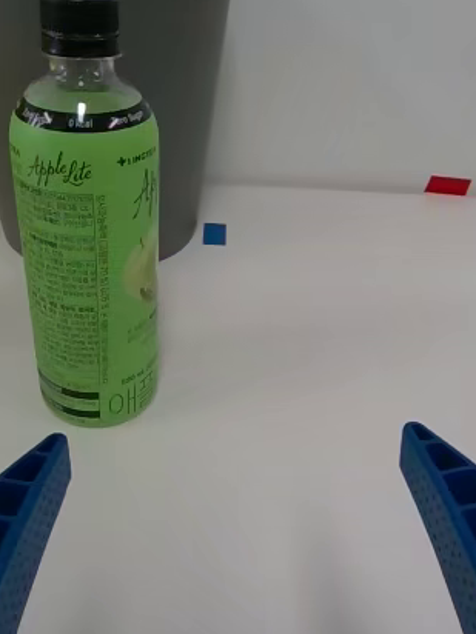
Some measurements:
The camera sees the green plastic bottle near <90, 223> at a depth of 248 mm.
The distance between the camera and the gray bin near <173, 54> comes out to 364 mm.
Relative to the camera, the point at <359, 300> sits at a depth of 444 mm.
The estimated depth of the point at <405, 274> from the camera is 478 mm.
